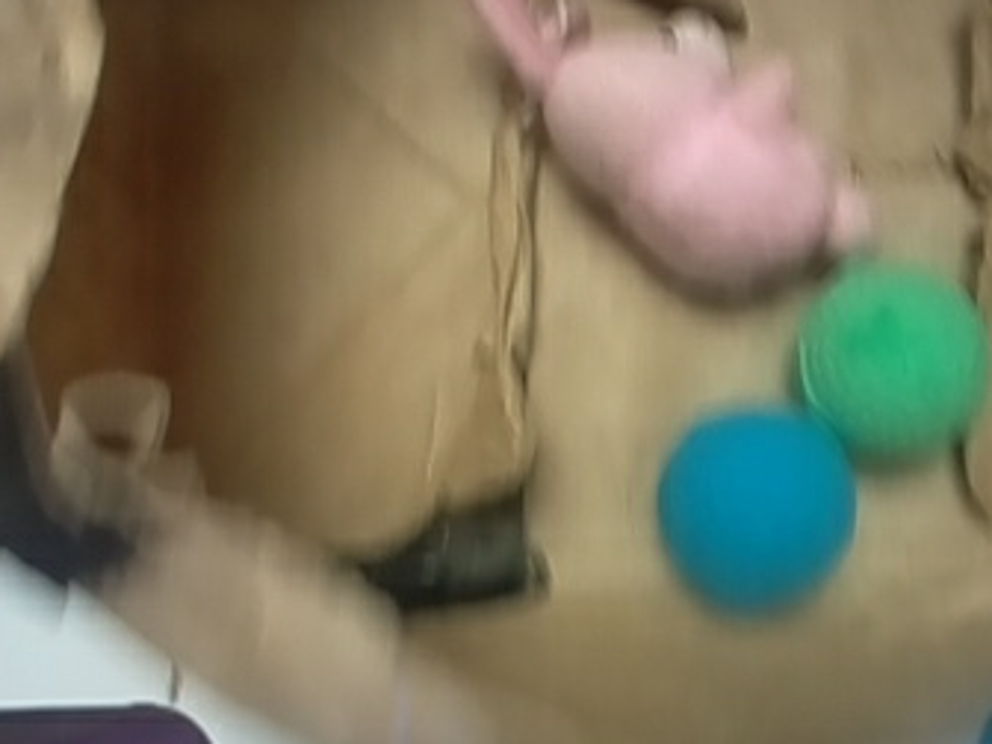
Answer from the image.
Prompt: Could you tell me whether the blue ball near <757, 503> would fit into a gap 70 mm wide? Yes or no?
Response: yes

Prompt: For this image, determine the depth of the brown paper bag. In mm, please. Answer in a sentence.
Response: Its depth is about 221 mm.

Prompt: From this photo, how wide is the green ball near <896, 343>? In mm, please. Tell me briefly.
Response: Maybe 38 mm.

